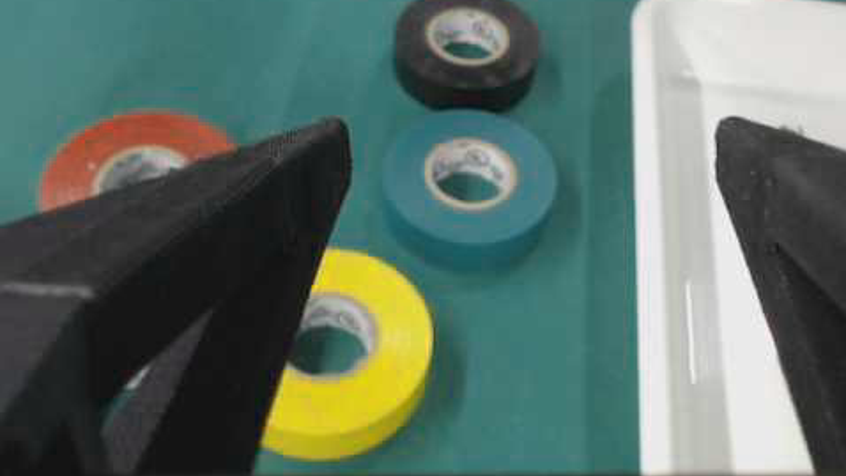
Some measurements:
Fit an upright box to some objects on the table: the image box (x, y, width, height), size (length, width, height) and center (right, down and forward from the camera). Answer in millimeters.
- blue tape roll: [382, 110, 176, 159], [66, 66, 18], [19, -17, 461] mm

